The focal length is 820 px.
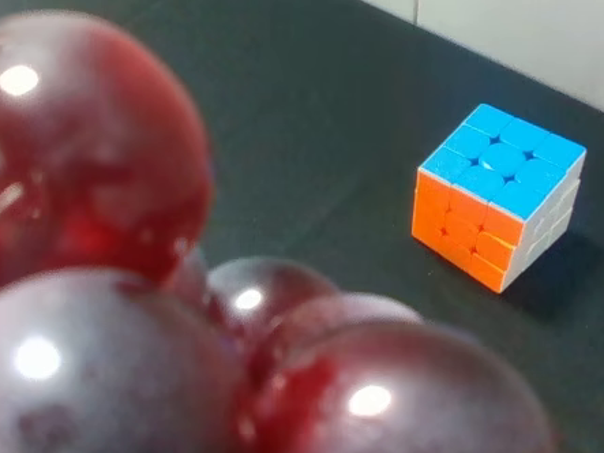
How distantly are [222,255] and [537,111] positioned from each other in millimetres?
182

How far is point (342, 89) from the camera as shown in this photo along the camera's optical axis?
46.1cm

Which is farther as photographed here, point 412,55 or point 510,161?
point 412,55

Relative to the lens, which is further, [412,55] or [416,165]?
[412,55]

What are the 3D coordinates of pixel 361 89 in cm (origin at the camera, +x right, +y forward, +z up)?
(3.3, 46.0, 7.6)

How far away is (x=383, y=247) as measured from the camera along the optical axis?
397 mm

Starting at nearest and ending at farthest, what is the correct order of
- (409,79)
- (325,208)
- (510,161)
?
(510,161)
(325,208)
(409,79)

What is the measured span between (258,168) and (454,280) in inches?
4.69

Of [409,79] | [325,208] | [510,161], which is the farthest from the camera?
[409,79]

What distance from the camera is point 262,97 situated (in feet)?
1.518

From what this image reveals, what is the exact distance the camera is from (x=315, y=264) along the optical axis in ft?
1.293

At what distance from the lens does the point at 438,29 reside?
0.477m

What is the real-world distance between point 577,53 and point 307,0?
6.55 inches

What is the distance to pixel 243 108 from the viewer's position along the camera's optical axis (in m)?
0.459

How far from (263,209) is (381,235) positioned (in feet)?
0.200

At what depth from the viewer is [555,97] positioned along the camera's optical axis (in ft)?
1.456

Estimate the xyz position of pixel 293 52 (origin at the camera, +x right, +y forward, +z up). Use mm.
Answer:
(-5, 483, 101)

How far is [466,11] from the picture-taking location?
455 millimetres

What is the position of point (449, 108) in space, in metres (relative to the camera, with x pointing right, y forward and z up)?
(0.078, 0.446, 0.063)

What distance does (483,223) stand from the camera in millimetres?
351

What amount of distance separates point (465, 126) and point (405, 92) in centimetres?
9.7

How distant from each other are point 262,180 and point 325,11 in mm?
134

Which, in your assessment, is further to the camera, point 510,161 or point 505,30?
point 505,30
